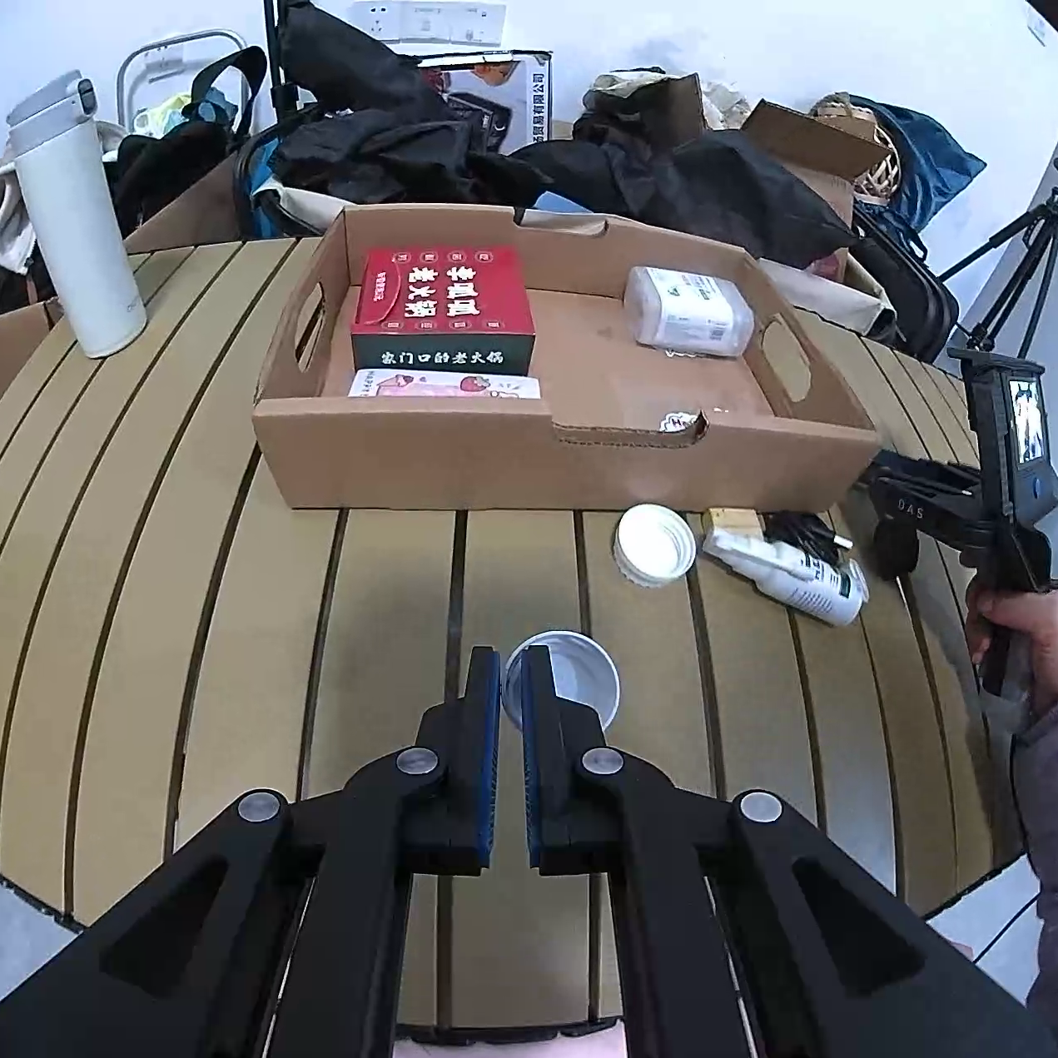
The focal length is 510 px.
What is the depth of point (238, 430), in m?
0.26
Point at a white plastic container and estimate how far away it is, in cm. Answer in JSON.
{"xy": [687, 310], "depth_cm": 30.7}
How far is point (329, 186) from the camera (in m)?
0.44
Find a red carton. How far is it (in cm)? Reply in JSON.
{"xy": [440, 303], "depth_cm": 28.6}
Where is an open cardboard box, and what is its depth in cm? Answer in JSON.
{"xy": [561, 465], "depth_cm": 22.4}
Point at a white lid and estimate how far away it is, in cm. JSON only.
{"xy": [655, 542], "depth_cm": 24.0}
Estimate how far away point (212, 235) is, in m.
0.53
